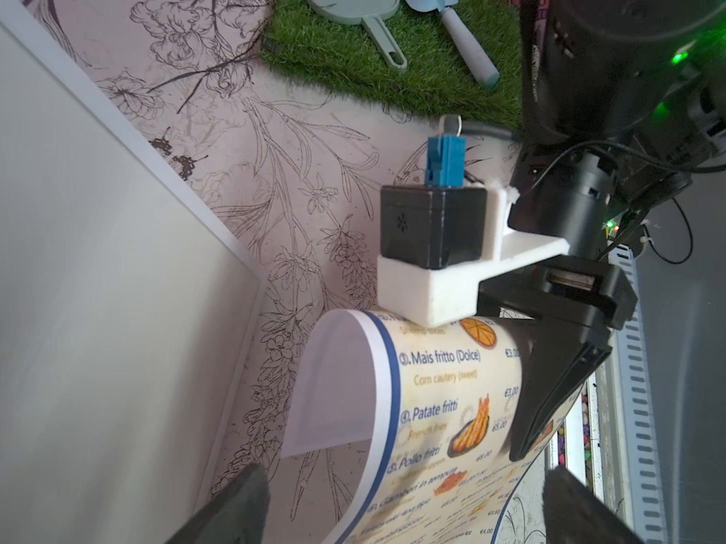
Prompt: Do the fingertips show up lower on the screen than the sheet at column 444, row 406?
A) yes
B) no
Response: A)

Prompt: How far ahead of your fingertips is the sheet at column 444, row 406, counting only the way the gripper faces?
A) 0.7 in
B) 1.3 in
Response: B)

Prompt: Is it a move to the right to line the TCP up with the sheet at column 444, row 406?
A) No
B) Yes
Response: B)

